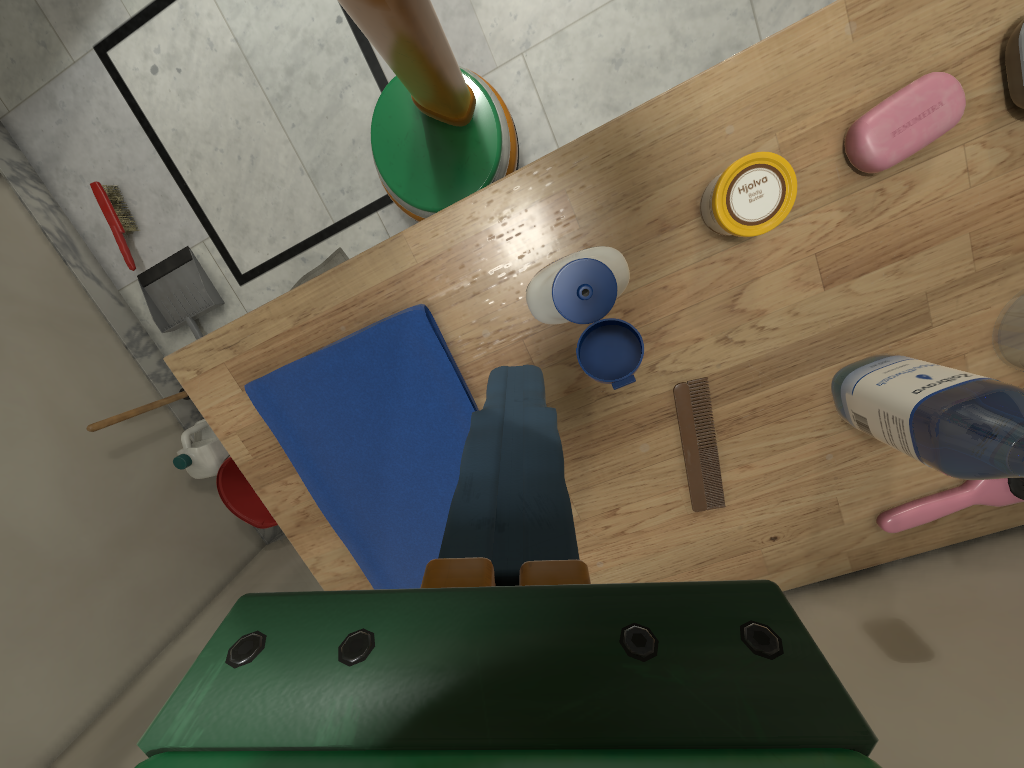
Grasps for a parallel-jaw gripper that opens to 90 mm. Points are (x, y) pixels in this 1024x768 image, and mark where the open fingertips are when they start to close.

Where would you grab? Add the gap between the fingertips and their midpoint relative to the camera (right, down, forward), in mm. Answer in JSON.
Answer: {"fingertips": [[732, 150], [745, 246]], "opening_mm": 90, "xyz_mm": [220, -178, 389]}

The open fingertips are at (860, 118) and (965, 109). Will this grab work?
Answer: No

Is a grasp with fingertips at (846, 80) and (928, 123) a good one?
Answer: No

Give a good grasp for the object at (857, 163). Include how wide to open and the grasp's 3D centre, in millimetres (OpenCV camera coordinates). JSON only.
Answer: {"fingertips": [[876, 89], [908, 164]], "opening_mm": 76, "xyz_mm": [356, -240, 374]}

